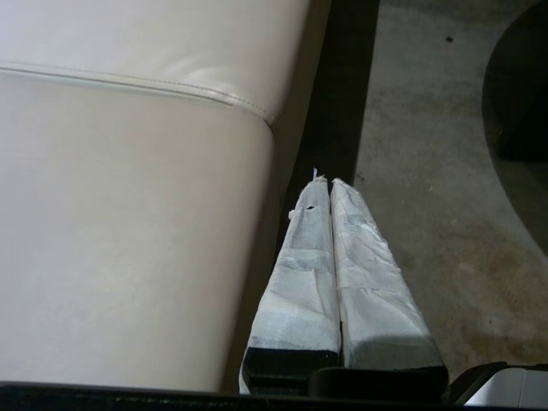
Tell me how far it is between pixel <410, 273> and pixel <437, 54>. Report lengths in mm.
578

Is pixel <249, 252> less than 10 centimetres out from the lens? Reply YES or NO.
NO

